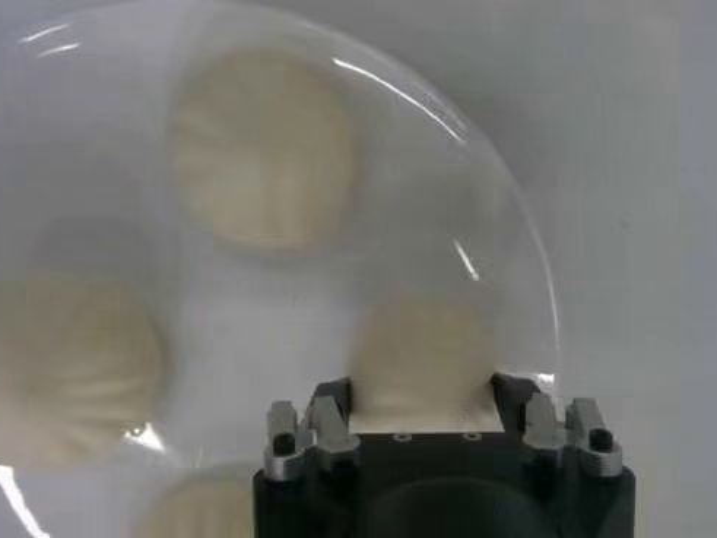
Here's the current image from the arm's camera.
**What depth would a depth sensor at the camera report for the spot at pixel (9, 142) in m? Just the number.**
0.204

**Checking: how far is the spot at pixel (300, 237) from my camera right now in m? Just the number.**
0.231

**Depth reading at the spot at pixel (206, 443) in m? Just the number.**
0.230

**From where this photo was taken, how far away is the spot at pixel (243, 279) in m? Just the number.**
0.230

